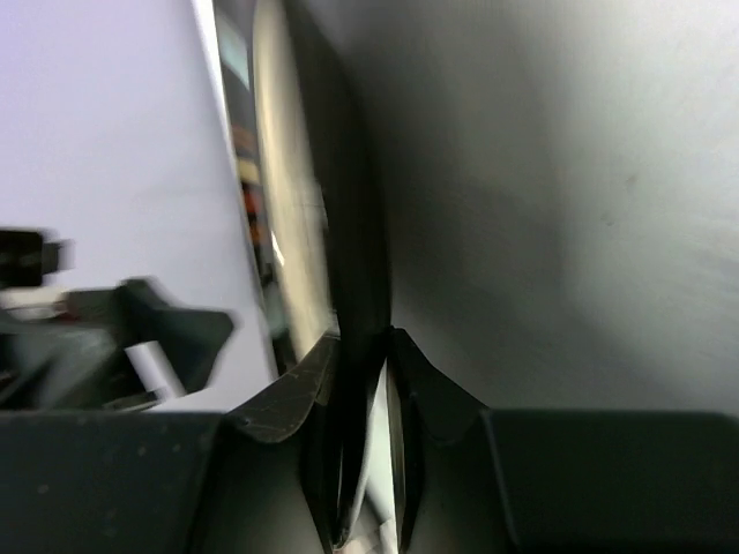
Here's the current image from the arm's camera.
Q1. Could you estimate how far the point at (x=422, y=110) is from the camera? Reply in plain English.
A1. Maybe 13.0cm.

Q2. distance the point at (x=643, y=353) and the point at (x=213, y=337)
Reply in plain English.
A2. It comes to 26.0cm.

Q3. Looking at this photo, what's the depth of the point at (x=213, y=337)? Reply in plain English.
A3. I'd estimate 29.5cm.

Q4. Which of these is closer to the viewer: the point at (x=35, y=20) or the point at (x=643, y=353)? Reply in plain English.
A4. The nearer one is the point at (x=643, y=353).

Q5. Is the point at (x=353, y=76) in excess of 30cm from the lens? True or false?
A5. false

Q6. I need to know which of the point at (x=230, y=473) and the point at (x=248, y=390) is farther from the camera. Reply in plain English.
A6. It's the point at (x=248, y=390).

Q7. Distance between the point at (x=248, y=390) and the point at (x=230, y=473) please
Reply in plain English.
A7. 69.7cm or so.

